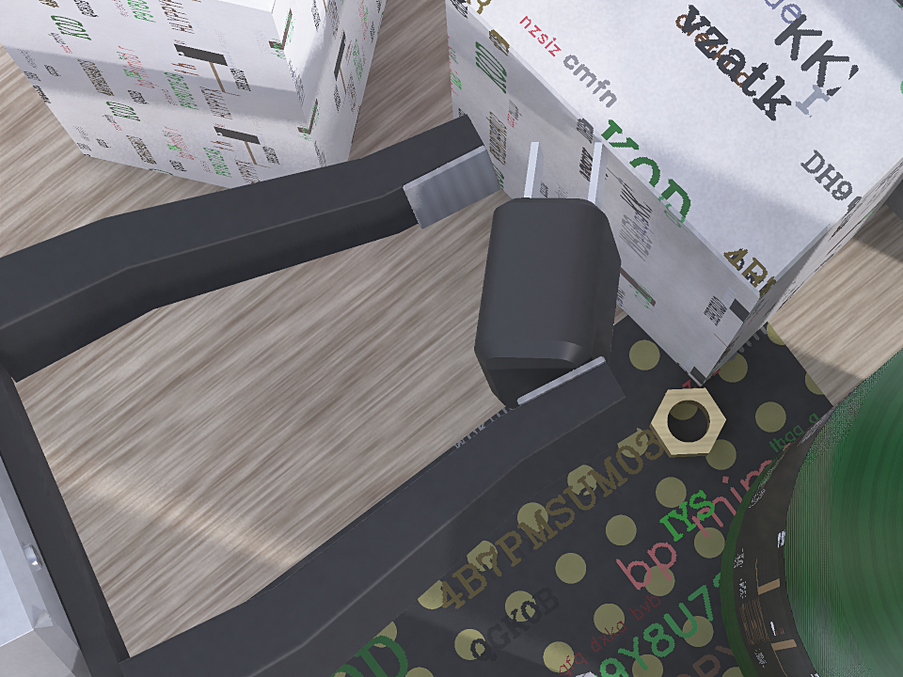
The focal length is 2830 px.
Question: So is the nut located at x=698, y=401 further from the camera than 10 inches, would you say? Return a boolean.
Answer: True

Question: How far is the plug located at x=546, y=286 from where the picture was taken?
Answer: 20.8 inches.

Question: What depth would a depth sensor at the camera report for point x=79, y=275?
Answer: 21.9 inches.

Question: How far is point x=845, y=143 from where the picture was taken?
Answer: 21.7 inches.

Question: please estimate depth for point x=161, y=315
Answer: 27.9 inches.

